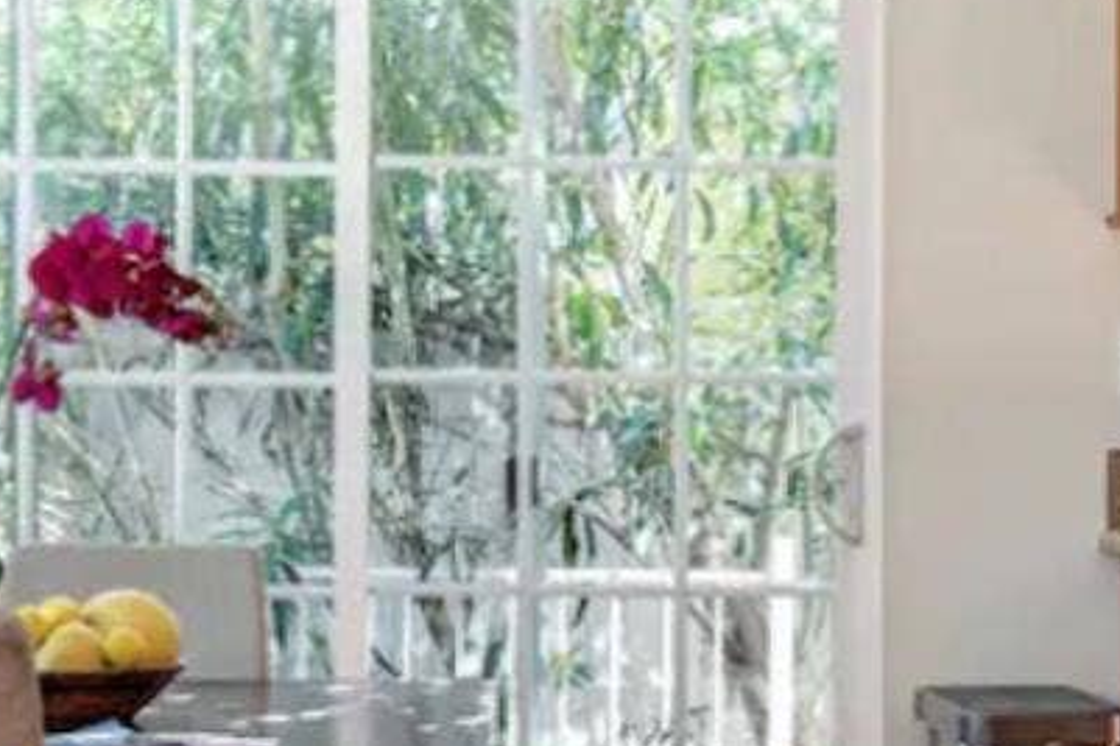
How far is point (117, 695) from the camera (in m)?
2.44
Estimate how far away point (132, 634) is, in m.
2.50
